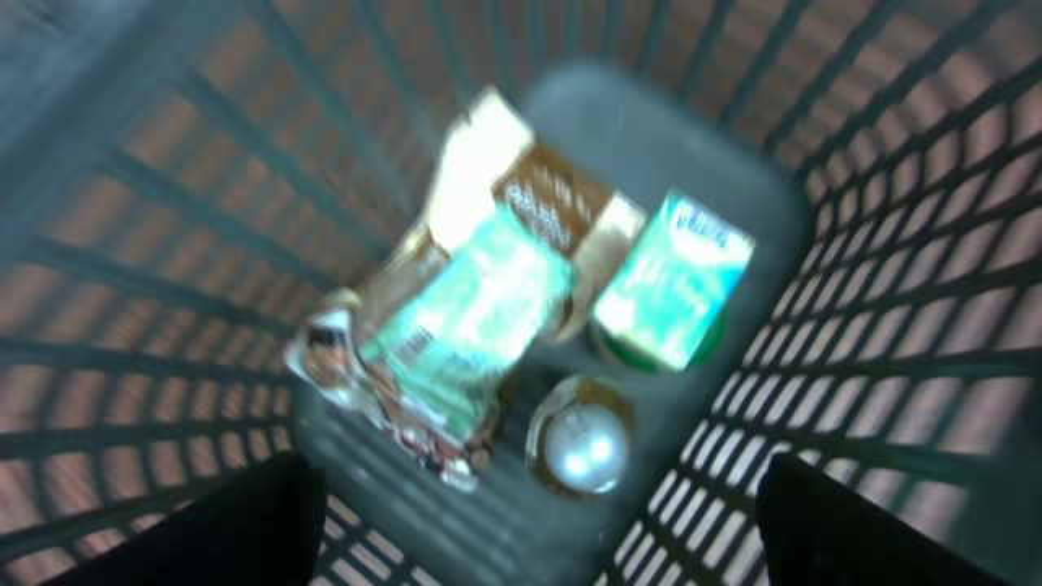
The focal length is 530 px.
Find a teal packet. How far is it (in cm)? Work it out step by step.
Pixel: (663, 298)
Edges: (633, 347), (717, 216)
Apparent size = √((717 − 633)² + (347 − 216)²) = 156 px
True size ≈ 7.8 cm
Distance = focal length × true size / apparent size = 530 × 7.8 / 156 = 26.5 cm
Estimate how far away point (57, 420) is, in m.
0.20
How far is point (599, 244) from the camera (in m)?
0.36
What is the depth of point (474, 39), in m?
0.30
